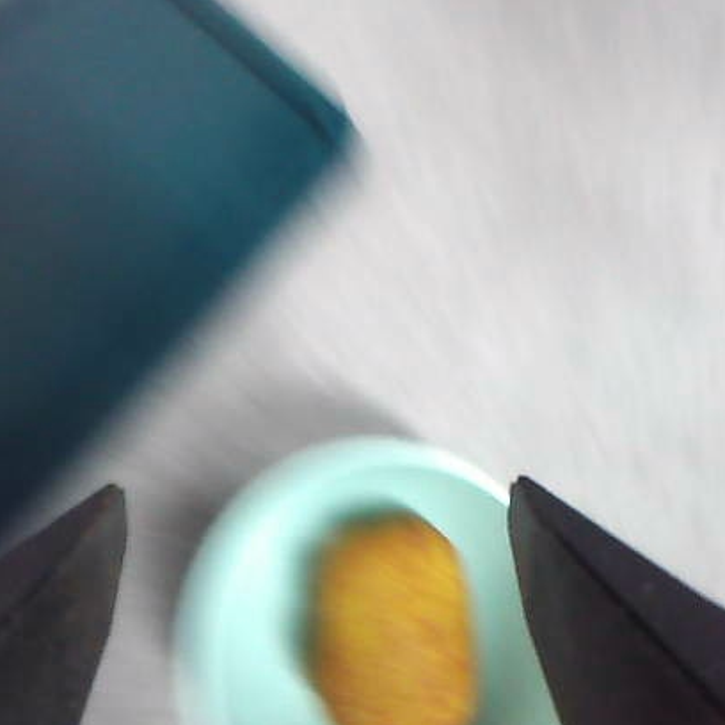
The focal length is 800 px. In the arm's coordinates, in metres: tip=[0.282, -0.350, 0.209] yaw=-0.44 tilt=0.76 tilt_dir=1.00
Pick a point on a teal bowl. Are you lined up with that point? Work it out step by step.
Teal bowl: at (242, 677)
Going straight down, the gripper lands at: (266, 584)
Error right in the picture: about -0.007 m
Error up in the picture: about -0.029 m
Picture right, in the arm's axes = (cos(yaw), sin(yaw)) = (cos(-0.44), sin(-0.44)) = (0.905, -0.426)
Picture up, in the arm's axes = (-sin(yaw), cos(yaw)) = (0.426, 0.905)
Move = error right * picture right + error up * picture up = -0.007 * (0.905, -0.426) + (-0.029) * (0.426, 0.905) = (-0.019, -0.023) m
New position = tip + move = (0.282, -0.350) + (-0.019, -0.023) = (0.263, -0.373) m
Distance to move = sqrt((-0.019)^2 + (-0.023)^2) = 0.030 m
Lined up (within 0.02 m)? 0.030 >= 0.02, so no
